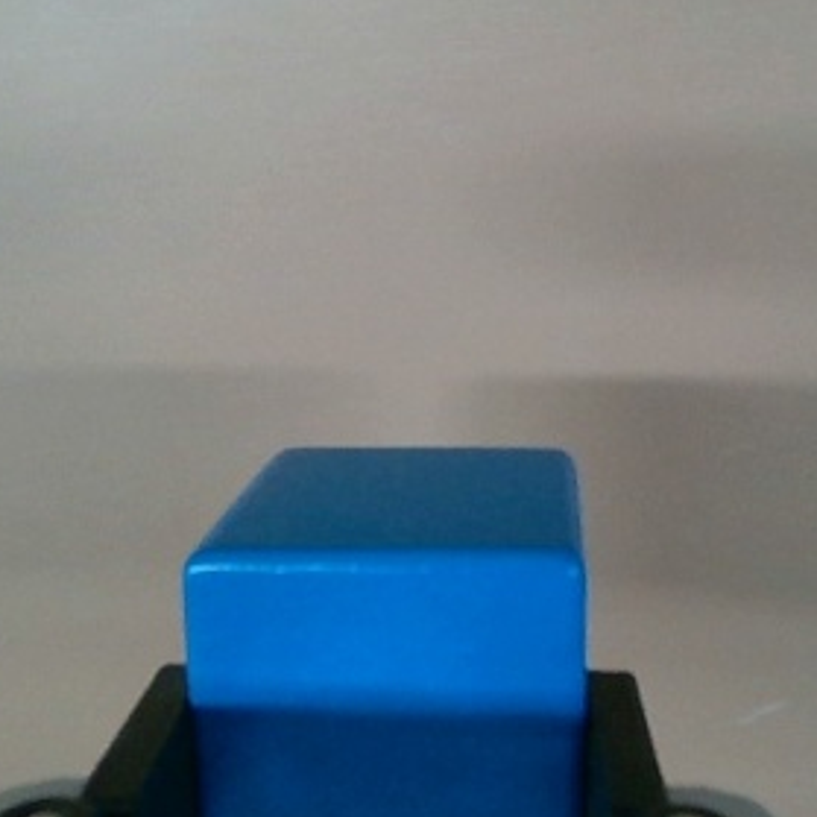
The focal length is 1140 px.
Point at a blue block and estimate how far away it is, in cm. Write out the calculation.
Position in the image: (385, 683)
Opposite edges: (188, 686), (587, 686)
Size in the image = 587 - 188 = 399 px
Actual size ≈ 4.8 cm
Depth = focal length * actual size / size in the image = 1140 * 4.8 / 399 = 13.7 cm
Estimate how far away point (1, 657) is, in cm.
30.4
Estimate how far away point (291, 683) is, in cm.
13.5
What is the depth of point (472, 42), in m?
0.257
